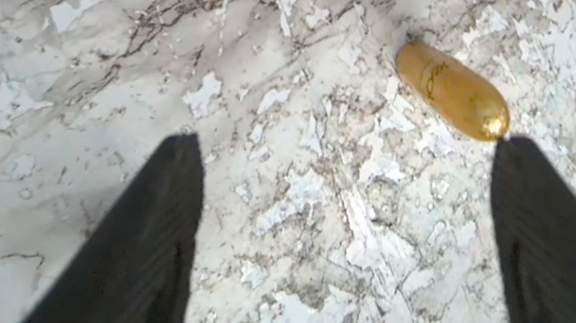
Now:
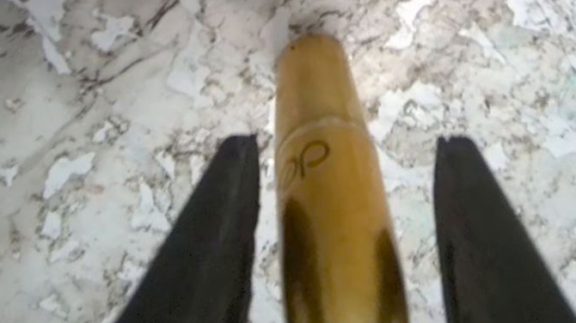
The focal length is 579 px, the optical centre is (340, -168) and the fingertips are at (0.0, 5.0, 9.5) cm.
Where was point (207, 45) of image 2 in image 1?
[363, 36]
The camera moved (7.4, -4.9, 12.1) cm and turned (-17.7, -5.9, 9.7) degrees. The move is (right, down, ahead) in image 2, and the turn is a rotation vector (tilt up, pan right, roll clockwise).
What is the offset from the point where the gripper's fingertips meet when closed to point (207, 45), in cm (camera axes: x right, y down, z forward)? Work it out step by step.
Same point in image 1: (363, 36)
Lens distortion: small
Corrected for the turn = (363, 36) rotated by (17.7, 5.9, -9.7) degrees = (438, -160)
Disparity in x = 438 - 207 = 231 px
Pixels from centre = 438 - 340 = 98 px
Depth = (focal length * move right - pixels from centre * move ahead) / disparity = (579 * 7.4 - 98 * 12.1) / 231 = (4284.6 - 1185.8) / 231 = 3098.8 / 231 = 13.4 cm
Right of the camera: about -3.1 cm
Down from the camera: about 4.6 cm
From the fingertips = (right, down, depth) - fingertips = (-3.1, 4.6, 13.4) - (0.0, 5.0, 9.5) = (-3.1, -0.4, 3.9) cm
Is that point where the fingertips would close? no
